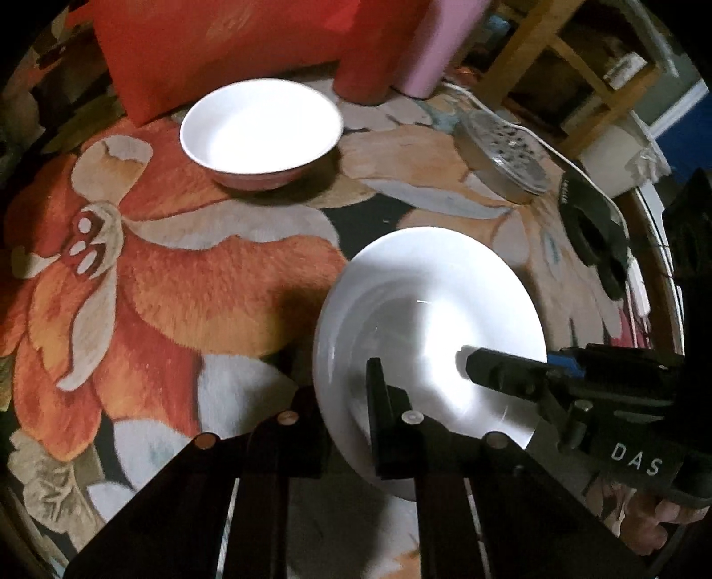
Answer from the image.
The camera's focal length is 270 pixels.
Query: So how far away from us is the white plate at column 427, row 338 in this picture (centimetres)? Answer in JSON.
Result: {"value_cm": 14.0}
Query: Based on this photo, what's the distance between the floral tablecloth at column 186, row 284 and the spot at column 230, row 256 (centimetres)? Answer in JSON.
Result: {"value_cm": 3.4}
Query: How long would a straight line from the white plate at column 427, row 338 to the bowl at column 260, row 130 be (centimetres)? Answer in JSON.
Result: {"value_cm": 19.1}
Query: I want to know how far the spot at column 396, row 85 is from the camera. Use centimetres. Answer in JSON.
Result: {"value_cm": 27.5}
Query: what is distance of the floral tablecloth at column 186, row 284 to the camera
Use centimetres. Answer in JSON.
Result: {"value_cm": 14.8}
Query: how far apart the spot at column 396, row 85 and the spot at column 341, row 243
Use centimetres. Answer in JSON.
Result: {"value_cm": 26.0}
